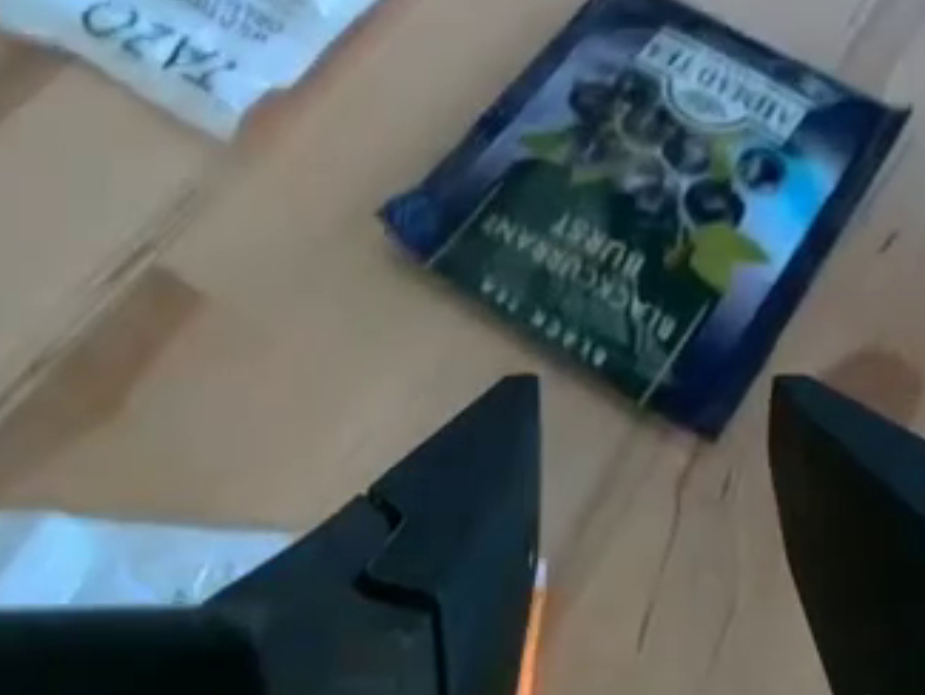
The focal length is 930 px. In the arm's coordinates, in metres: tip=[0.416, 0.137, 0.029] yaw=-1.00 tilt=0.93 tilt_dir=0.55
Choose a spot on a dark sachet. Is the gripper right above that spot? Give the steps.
Dark sachet: at (633, 209)
Going straight down, the gripper lands at: (647, 501)
Error right in the picture ≈ -0.001 m
Error up in the picture ≈ 0.048 m
Picture right, in the arm's axes = (cos(yaw), sin(yaw)) = (cos(-1.00), sin(-1.00)) = (0.540, -0.841)
Picture up, in the arm's axes = (-sin(yaw), cos(yaw)) = (0.841, 0.540)
Move = error right · picture right + error up · picture up = -0.001 · (0.540, -0.841) + 0.048 · (0.841, 0.540) = (0.040, 0.027) m
Goal = tip + move = (0.416, 0.137) + (0.040, 0.027) = (0.456, 0.164) m
Distance to move = √(0.040² + 0.027²) = 0.048 m
Lined up (within 0.02 m)? 0.048 ≥ 0.02, so no
